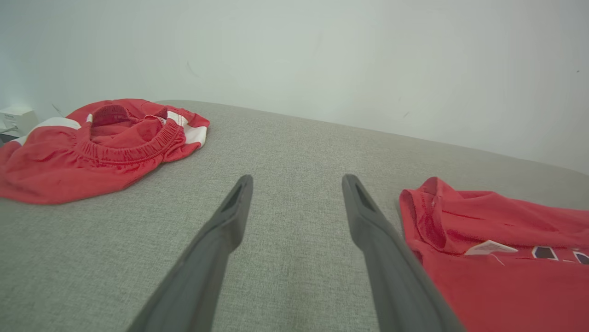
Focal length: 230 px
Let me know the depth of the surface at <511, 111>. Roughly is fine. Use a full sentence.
Looking through the camera, the surface at <511, 111> is about 557 millimetres away.
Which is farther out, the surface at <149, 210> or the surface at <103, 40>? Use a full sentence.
Out of the surface at <149, 210> and the surface at <103, 40>, the one further from the camera is the surface at <103, 40>.
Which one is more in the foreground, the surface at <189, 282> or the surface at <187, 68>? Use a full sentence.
In the comparison between the surface at <189, 282> and the surface at <187, 68>, the closer to the camera is the surface at <189, 282>.
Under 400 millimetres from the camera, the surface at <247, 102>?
Nope.
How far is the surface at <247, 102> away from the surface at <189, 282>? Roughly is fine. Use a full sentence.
Between the surface at <247, 102> and the surface at <189, 282>, the distance is 592 millimetres.
